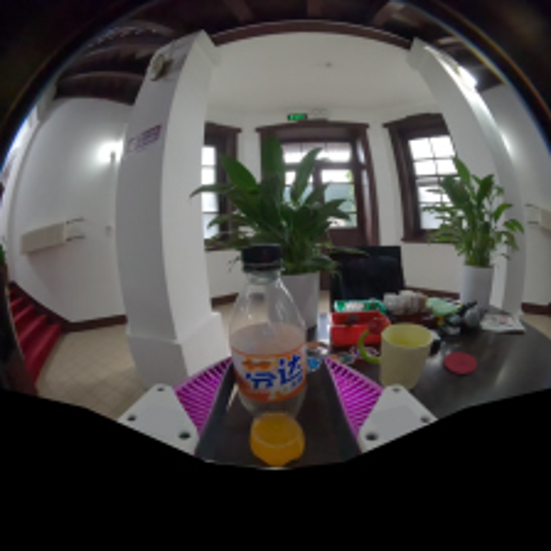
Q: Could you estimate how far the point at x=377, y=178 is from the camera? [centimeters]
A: 290.7 centimeters from the camera.
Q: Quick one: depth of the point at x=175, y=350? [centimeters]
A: It's 104.2 centimeters away.
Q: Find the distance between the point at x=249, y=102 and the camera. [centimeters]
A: That's 258.9 centimeters.
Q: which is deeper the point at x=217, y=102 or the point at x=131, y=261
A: The point at x=217, y=102 is deeper.
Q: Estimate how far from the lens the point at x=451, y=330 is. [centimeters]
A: I'd estimate 40.1 centimeters.
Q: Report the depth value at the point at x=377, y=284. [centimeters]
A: I'd estimate 94.9 centimeters.
